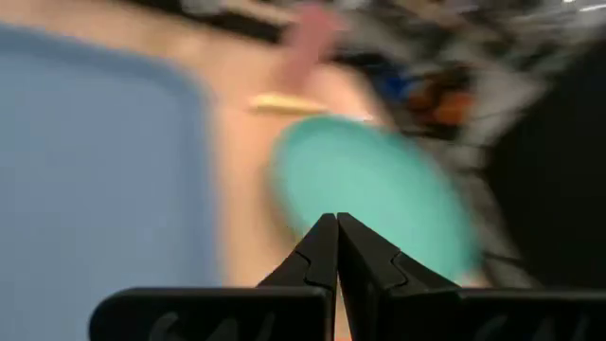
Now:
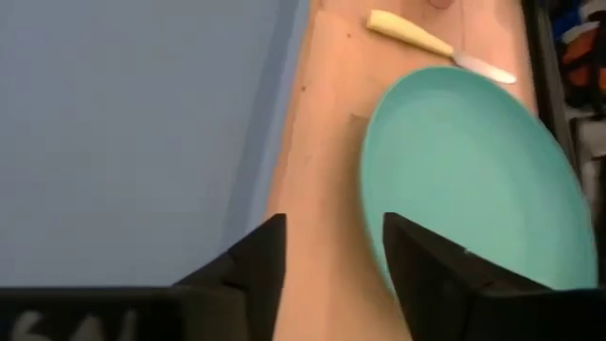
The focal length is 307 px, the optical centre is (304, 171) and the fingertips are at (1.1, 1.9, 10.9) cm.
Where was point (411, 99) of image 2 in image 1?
[303, 143]
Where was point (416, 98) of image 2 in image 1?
[306, 142]
